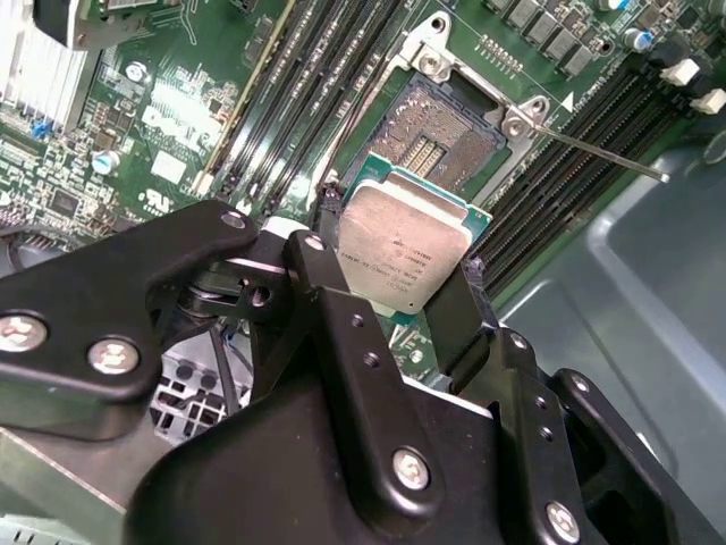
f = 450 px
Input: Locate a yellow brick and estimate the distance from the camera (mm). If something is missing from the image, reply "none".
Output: none
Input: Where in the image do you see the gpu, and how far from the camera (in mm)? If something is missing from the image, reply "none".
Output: none
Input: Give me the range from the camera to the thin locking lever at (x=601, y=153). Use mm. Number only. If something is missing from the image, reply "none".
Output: 154
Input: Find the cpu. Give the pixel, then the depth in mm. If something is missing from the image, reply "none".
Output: (x=403, y=253), 154 mm
